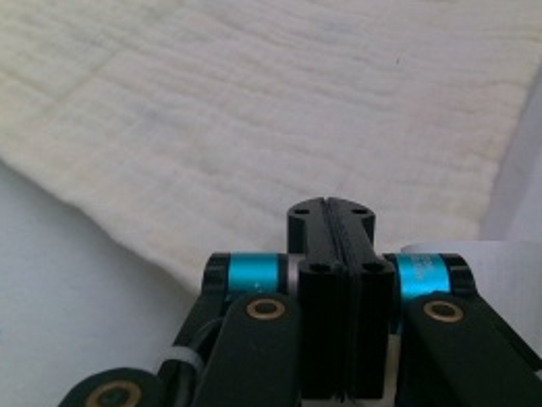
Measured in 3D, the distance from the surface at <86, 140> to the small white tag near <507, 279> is fifteen centimetres.
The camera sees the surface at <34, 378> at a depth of thirteen centimetres.
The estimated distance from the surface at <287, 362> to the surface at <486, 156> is fifteen centimetres.
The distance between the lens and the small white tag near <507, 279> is eleven centimetres.
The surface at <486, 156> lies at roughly seventeen centimetres from the camera.
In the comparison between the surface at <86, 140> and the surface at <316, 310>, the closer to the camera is the surface at <316, 310>.
